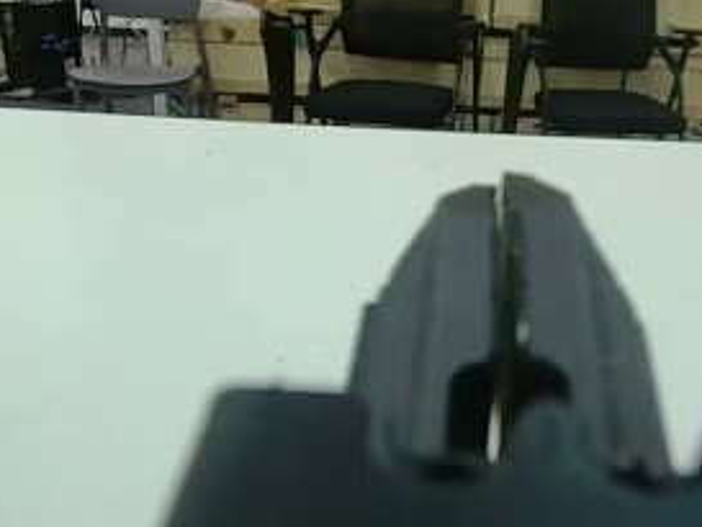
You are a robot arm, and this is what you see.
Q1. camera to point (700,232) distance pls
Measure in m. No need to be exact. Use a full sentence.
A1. In this image, the depth of point (700,232) is roughly 0.4 m.

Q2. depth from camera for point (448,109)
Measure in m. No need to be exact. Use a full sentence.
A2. Point (448,109) is at a depth of 2.7 m.

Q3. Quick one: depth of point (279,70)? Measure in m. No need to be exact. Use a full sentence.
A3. The distance between the lens and point (279,70) is 2.7 m.

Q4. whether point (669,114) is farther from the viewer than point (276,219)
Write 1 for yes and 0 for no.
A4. 1

